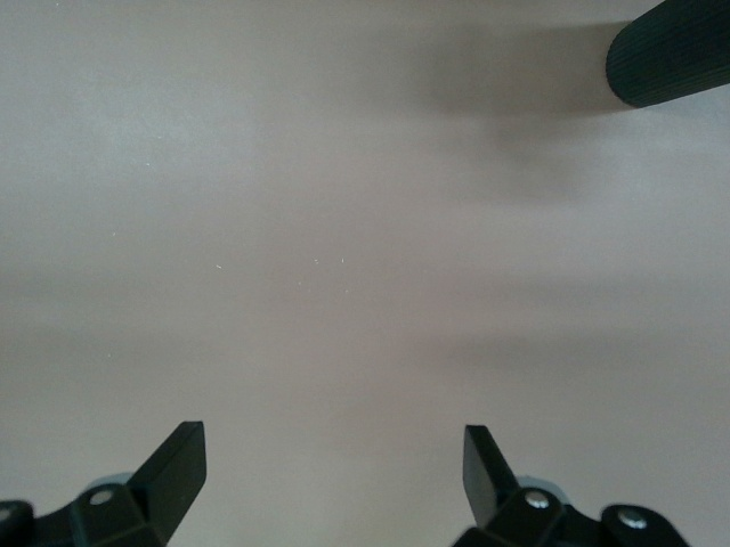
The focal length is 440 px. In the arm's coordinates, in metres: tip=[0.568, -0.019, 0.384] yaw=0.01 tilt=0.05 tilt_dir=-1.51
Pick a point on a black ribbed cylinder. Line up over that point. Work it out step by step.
Black ribbed cylinder: pixel (670, 56)
Spot straight below the gripper: (355, 271)
Offset right in the image ≈ 0.285 m
Offset up in the image ≈ 0.209 m
Image right, in the arm's axes = (cos(yaw), sin(yaw)) = (cos(0.01), sin(0.01)) = (1.000, 0.010)
Image up, in the arm's axes = (-sin(yaw), cos(yaw)) = (-0.010, 1.000)
Move = offset right × image right + offset up × image up = 0.285 × (1.000, 0.010) + 0.209 × (-0.010, 1.000) = (0.283, 0.212) m
Target = tip + move = (0.568, -0.019) + (0.283, 0.212) = (0.851, 0.193) m
Distance to move = √(0.283² + 0.212²) = 0.354 m
Lined up to begin with (within 0.02 m)? 0.354 ≥ 0.02, so no
